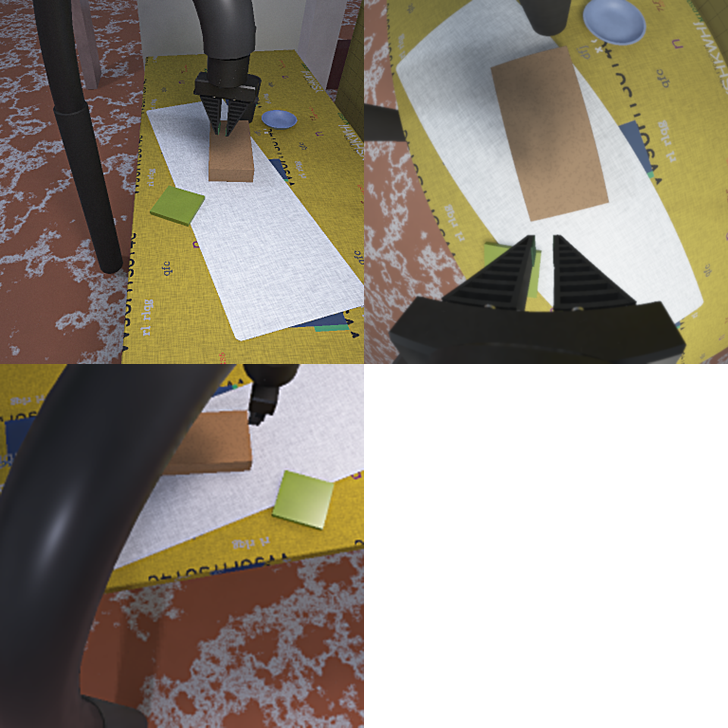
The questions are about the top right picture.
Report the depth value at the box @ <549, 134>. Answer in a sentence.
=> In this image, the depth of the box @ <549, 134> is roughly 0.217 m.
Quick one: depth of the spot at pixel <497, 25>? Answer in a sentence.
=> The spot at pixel <497, 25> is at a depth of 0.234 m.
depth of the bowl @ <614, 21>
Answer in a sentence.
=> The distance between the camera and the bowl @ <614, 21> comes out to 0.218 m.
